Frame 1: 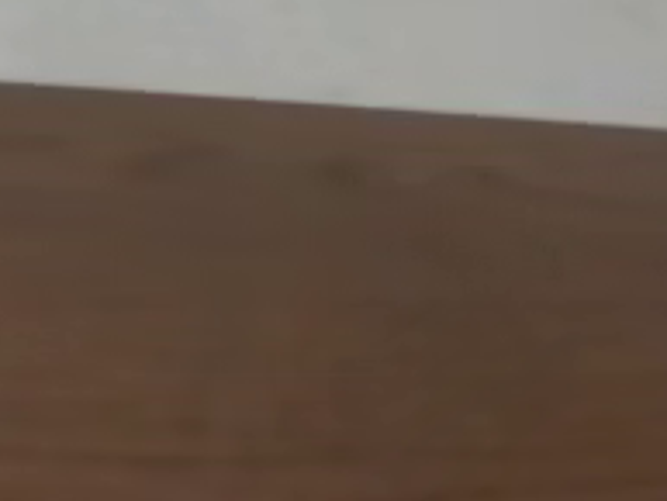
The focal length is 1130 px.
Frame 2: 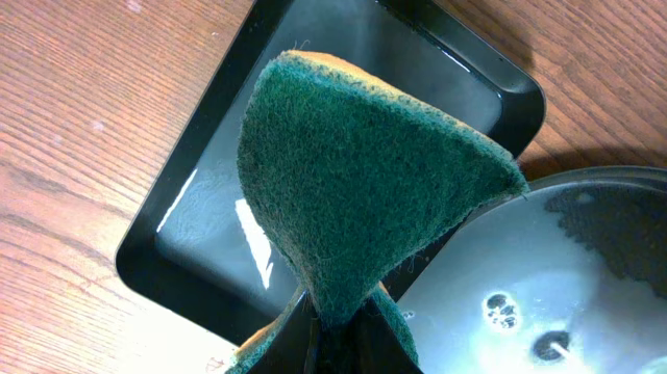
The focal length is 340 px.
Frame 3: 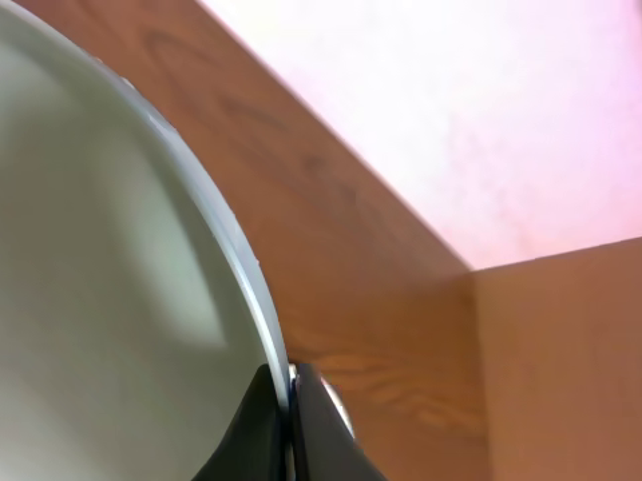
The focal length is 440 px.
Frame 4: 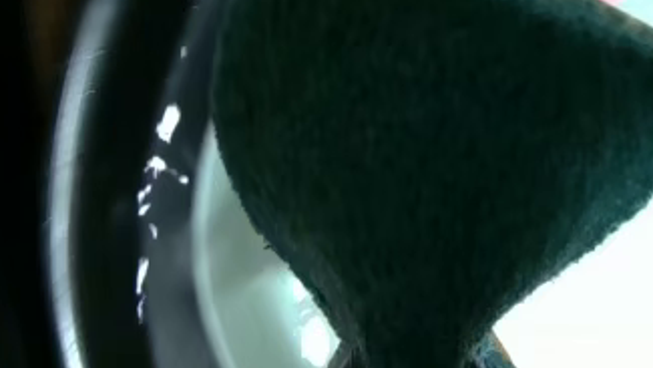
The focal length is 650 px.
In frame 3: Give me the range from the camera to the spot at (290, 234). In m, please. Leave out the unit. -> 0.51
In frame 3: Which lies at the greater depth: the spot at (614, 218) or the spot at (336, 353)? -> spot at (614, 218)
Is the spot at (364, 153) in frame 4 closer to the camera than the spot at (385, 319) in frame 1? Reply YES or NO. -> YES
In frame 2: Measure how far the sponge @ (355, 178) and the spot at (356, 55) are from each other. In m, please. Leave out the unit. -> 0.19
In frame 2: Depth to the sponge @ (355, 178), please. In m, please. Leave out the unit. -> 0.07
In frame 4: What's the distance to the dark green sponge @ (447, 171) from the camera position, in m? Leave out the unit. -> 0.07
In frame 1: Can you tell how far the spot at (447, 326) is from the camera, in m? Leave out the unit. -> 0.46
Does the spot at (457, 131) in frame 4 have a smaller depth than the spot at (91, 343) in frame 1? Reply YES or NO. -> YES
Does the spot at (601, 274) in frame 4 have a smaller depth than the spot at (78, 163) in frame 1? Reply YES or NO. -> YES
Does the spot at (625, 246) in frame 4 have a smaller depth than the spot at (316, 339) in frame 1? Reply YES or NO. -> YES
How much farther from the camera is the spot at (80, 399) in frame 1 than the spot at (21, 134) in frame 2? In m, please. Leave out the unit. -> 0.13
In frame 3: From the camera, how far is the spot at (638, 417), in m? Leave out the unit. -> 0.73
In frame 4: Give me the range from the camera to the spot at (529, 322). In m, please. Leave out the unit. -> 0.16
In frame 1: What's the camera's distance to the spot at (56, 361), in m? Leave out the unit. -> 0.40
